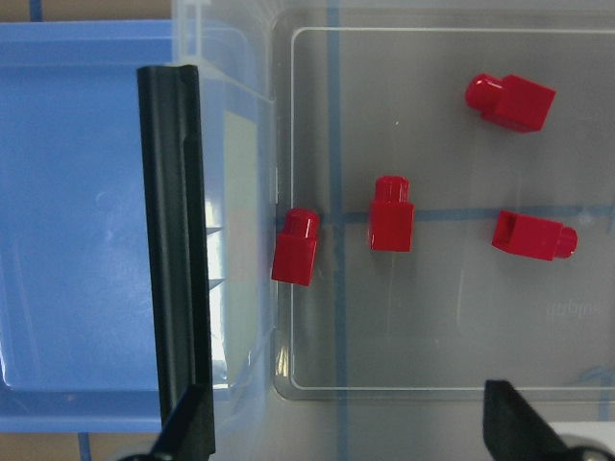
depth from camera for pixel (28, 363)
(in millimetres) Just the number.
399
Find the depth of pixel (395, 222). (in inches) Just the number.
13.3
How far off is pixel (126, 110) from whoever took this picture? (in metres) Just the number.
0.363
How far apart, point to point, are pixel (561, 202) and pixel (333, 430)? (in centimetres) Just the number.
28.3
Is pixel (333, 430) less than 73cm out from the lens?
Yes.
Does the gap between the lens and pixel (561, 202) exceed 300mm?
Yes.
